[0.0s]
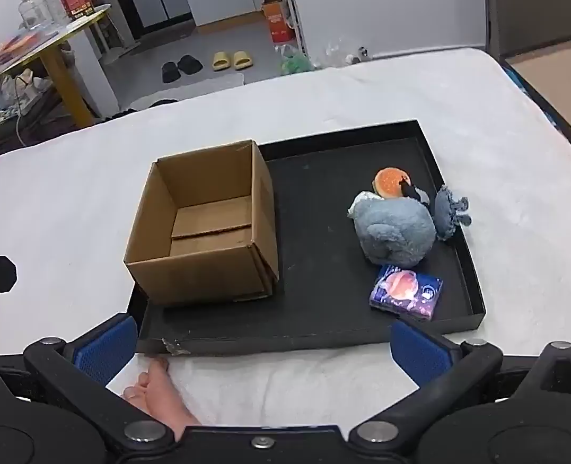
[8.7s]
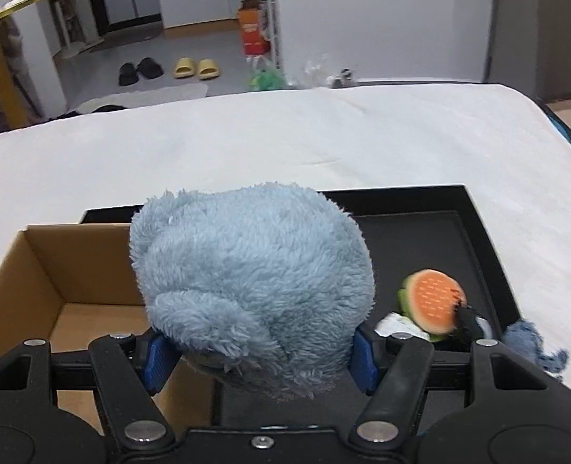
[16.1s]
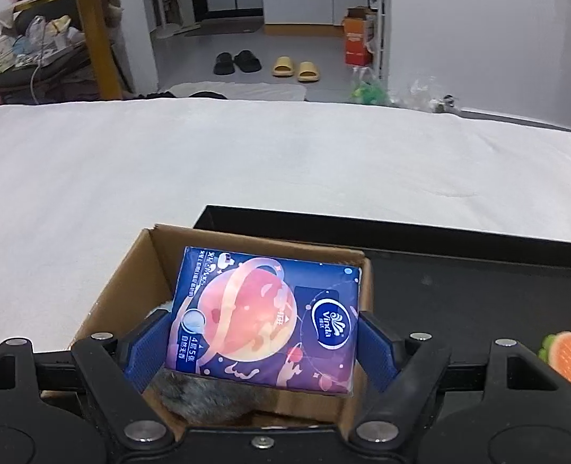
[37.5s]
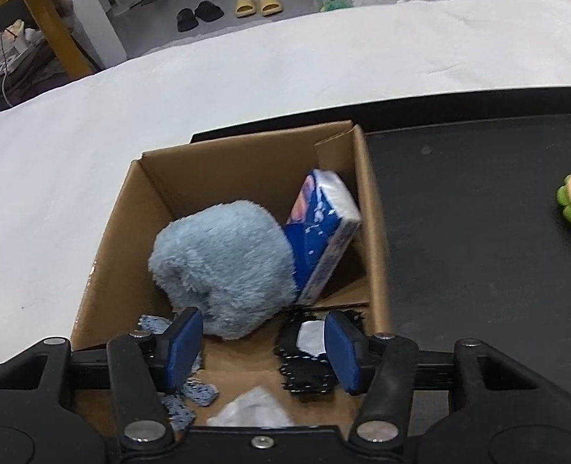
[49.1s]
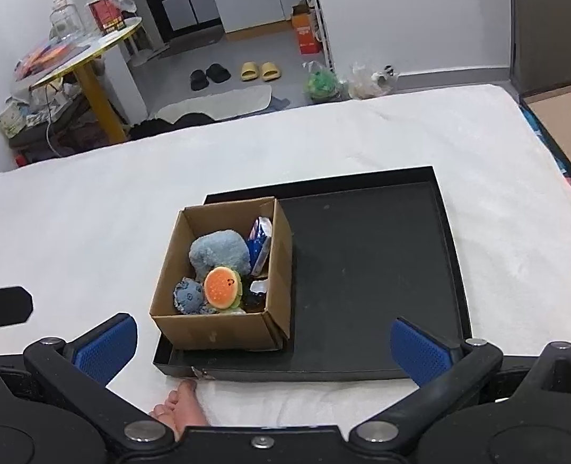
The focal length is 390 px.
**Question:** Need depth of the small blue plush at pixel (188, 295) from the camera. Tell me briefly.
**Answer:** 53 centimeters, roughly.

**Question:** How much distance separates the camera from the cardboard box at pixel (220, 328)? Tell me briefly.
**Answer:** I'd estimate 46 centimeters.

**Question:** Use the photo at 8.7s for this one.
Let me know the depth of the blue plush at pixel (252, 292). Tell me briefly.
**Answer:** That's 10 centimeters.

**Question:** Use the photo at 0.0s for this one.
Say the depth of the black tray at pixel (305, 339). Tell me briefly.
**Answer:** Roughly 39 centimeters.

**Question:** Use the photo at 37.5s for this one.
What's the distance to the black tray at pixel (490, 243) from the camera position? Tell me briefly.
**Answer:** It's roughly 26 centimeters from the lens.

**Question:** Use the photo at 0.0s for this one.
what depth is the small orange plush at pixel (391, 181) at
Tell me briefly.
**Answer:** About 51 centimeters from the camera.

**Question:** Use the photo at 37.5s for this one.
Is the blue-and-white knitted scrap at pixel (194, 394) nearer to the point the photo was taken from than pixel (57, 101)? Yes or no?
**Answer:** yes

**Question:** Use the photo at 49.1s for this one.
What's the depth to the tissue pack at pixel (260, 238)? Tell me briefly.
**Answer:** 55 centimeters, roughly.

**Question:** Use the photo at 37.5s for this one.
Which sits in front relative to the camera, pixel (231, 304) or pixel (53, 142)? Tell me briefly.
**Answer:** Pixel (231, 304) is in front.

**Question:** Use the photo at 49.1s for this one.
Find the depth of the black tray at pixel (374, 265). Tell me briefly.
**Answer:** Roughly 56 centimeters.

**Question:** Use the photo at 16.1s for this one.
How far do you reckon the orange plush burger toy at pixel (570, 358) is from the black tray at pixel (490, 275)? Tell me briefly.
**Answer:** Estimated: 12 centimeters.

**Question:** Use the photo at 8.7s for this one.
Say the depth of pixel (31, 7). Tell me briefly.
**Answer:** Depth: 129 centimeters.

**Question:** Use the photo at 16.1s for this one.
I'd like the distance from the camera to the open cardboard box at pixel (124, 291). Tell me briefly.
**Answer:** Around 23 centimeters.

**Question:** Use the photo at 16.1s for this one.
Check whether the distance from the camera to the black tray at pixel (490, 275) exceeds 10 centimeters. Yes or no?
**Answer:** yes

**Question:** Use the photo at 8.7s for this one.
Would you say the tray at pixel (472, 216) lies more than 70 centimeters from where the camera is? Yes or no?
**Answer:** no

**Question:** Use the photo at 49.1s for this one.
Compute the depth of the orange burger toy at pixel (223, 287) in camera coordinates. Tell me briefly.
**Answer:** Maybe 50 centimeters.

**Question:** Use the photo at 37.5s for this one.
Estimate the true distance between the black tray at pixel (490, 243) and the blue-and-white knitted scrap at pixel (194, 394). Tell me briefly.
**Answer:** About 23 centimeters.

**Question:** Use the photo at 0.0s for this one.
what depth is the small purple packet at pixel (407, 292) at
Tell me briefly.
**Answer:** 41 centimeters, roughly.

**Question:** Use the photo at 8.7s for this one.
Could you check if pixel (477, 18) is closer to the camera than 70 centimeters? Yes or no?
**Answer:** no

